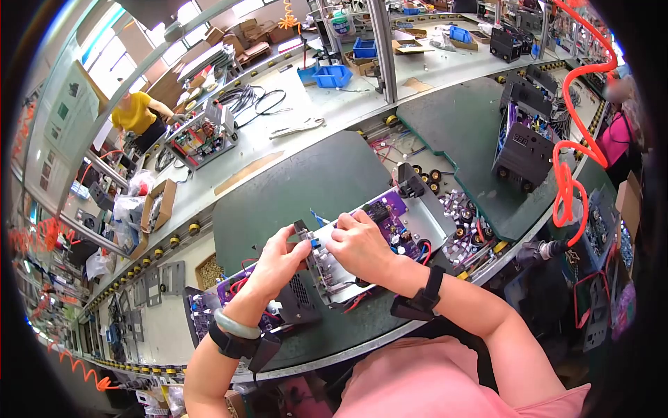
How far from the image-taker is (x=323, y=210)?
1.923ft

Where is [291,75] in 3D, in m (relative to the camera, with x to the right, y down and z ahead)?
(-0.257, -0.826, 1.186)

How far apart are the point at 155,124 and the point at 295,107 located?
5.558 ft

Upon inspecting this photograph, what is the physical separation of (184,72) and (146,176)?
1627 millimetres

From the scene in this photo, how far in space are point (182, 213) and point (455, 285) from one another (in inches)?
38.09

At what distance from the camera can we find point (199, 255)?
760mm

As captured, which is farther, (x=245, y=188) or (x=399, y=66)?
(x=399, y=66)

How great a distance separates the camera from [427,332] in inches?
15.43

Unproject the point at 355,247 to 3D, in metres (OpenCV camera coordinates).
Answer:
(0.034, 0.061, 0.294)

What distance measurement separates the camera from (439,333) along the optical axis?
1.288 feet

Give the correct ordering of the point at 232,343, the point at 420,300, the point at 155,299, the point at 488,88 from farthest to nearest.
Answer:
the point at 155,299
the point at 488,88
the point at 420,300
the point at 232,343

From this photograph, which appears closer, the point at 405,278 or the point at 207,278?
the point at 405,278

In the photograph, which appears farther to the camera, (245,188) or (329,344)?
(245,188)

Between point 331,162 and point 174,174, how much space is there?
893mm

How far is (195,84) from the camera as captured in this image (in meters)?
1.467

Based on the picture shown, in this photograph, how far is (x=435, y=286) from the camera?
252 millimetres

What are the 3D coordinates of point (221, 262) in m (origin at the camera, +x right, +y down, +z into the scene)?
(-0.345, 0.186, 0.591)

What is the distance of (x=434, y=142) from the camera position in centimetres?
58.2

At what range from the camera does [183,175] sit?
2.868 feet

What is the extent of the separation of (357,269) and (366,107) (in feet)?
2.061

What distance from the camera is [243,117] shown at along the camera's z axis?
3.054ft

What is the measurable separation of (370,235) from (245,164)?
2.127 feet

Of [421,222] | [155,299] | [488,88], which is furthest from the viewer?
[155,299]
